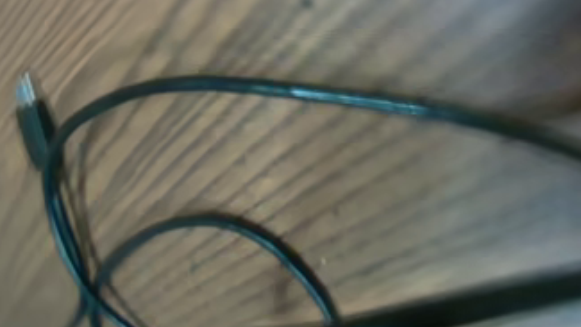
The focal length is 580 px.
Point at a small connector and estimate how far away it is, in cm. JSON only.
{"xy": [34, 120], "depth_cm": 25.4}
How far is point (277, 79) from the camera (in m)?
0.178
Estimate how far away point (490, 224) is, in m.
0.158
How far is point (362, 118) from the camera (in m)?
0.168
